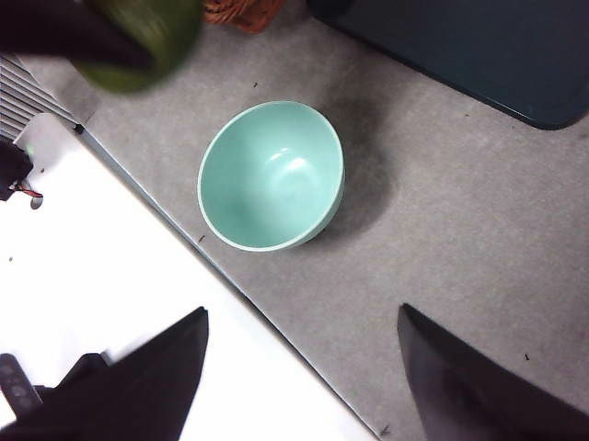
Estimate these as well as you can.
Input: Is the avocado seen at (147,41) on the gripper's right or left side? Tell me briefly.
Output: Should be left.
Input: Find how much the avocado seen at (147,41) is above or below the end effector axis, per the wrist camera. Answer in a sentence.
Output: I'd say 0.077 m up.
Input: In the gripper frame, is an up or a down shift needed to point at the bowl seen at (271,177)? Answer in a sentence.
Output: Shift down.
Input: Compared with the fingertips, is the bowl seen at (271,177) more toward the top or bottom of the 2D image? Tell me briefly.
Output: The bowl seen at (271,177) is nearer the top of the 2D image than the fingertips.
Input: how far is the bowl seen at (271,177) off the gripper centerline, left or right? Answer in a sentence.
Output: It comes to 0.027 m to the left.
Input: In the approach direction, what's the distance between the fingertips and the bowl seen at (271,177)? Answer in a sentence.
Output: I'd say 0.249 m.
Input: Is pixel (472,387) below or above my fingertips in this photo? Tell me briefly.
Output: In the photo, pixel (472,387) is below the fingertips.
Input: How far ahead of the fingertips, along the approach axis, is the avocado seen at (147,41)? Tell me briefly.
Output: Still 0.049 m.
